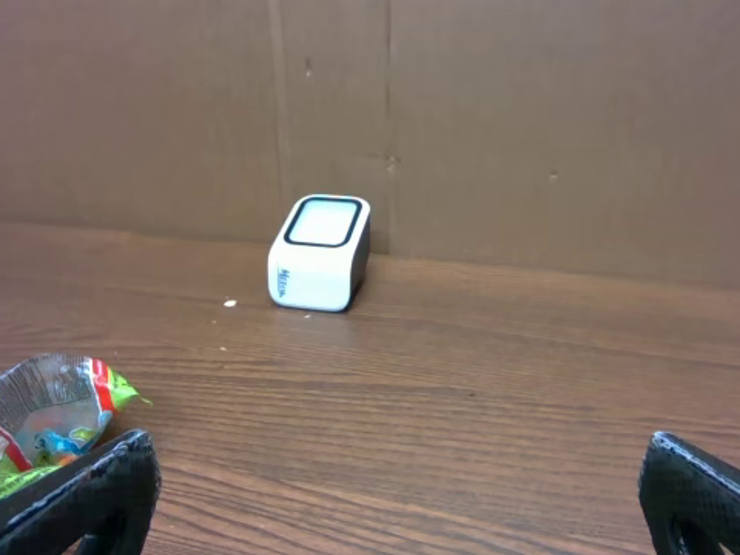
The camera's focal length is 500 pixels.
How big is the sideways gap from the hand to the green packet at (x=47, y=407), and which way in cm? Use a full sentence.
For the fingers to line up with the green packet at (x=47, y=407), the hand should shift 21.8 cm left.

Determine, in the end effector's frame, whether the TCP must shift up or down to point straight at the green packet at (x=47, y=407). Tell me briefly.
Move the gripper down.

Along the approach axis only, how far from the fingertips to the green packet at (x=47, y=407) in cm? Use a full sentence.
Depth-wise, along the approach, the green packet at (x=47, y=407) lies in front of the fingers by 17.2 cm.

